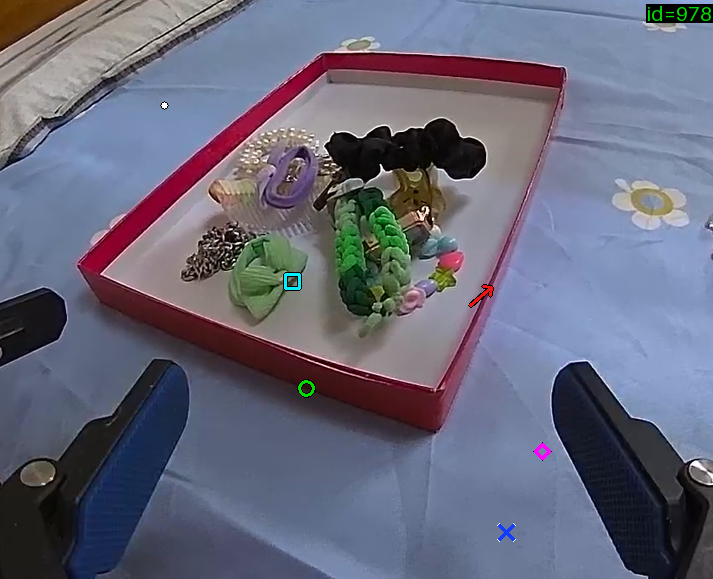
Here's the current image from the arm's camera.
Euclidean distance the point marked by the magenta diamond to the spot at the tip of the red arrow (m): 0.070
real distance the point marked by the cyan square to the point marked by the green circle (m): 0.070
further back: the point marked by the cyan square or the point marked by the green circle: point marked by the cyan square
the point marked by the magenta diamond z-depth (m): 0.180
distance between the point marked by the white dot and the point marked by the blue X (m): 0.485
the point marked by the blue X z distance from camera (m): 0.162
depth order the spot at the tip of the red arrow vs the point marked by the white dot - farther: point marked by the white dot
